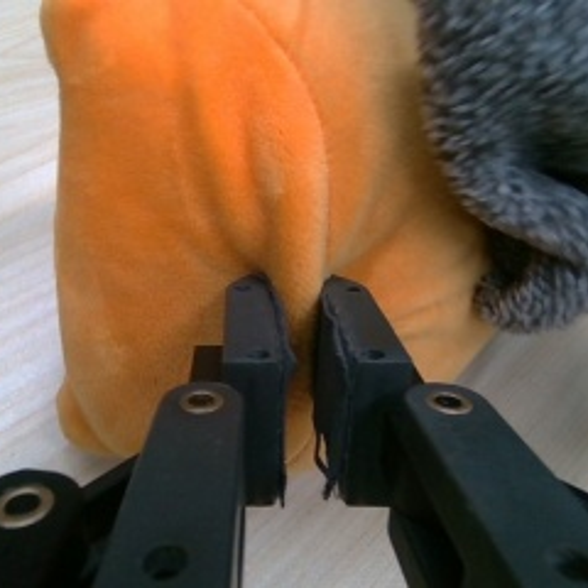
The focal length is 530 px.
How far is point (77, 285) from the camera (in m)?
0.101
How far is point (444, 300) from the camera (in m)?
0.109
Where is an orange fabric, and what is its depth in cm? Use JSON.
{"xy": [248, 165], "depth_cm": 9.1}
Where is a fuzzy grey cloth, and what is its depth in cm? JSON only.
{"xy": [559, 77], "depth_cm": 9.3}
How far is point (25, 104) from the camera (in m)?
0.227
